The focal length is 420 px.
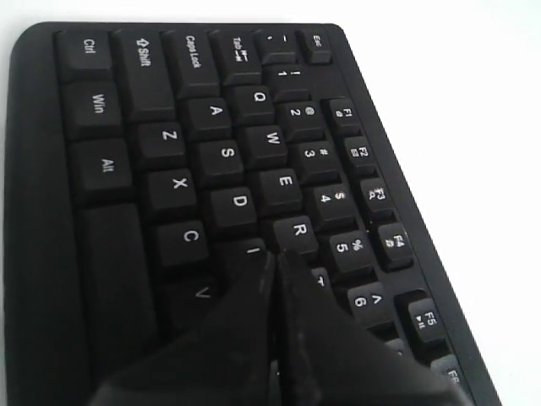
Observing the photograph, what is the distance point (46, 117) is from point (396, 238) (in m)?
0.129

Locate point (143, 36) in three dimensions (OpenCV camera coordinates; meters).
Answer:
(-0.048, -0.057, 0.160)

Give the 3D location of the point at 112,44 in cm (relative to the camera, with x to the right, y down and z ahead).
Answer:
(-5.9, -5.3, 15.7)

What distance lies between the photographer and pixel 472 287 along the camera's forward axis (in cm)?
18.9

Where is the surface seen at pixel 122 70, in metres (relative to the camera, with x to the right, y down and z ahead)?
(-0.054, -0.042, 0.152)

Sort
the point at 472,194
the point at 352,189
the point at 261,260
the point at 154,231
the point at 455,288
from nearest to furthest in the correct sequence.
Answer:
the point at 261,260
the point at 154,231
the point at 352,189
the point at 455,288
the point at 472,194

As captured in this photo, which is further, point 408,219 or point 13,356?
point 408,219

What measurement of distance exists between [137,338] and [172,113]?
7.7 centimetres

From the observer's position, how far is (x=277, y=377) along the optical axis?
0.123 m

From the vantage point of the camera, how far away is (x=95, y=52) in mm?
152

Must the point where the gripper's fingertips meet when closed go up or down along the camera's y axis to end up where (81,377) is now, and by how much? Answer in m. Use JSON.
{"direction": "down", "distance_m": 0.018}

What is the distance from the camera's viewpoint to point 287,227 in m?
0.145

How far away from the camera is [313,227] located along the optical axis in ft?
0.498

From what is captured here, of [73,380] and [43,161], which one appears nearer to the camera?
[73,380]

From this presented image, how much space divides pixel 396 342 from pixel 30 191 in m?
0.126

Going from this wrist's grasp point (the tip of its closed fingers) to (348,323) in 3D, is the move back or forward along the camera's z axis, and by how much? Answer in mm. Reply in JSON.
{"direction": "back", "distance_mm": 43}

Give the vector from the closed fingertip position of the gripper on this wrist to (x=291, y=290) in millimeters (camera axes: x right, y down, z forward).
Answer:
(3, -11, -29)

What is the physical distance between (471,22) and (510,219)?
0.135 meters

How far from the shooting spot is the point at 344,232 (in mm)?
152

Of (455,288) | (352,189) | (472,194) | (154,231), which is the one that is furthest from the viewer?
(472,194)

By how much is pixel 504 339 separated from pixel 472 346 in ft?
0.153

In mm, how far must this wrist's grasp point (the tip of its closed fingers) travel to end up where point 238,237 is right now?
29

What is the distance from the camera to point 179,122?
152 millimetres

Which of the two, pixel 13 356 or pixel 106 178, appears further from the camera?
pixel 106 178

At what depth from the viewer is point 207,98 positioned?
6.20 inches

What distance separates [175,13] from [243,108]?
7.2cm

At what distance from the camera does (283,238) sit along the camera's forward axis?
14.3 centimetres
